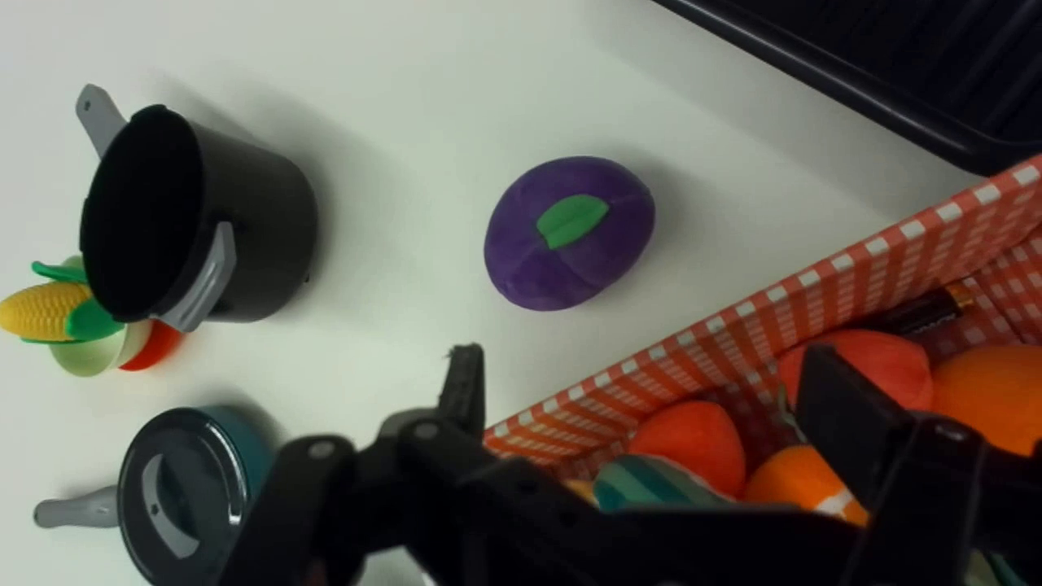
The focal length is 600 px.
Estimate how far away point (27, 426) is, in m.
0.469
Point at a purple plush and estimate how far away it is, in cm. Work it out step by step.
Pixel: (571, 233)
Edge pixels: (502, 294), (627, 170)
Size in pixels = sqrt((627 - 502)^2 + (294 - 170)^2) = 176 px
True size: about 7.9 cm
Distance = focal length * true size / size in pixels = 600 * 7.9 / 176 = 26.9 cm
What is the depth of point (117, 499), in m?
0.385
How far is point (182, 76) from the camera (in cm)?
43.4
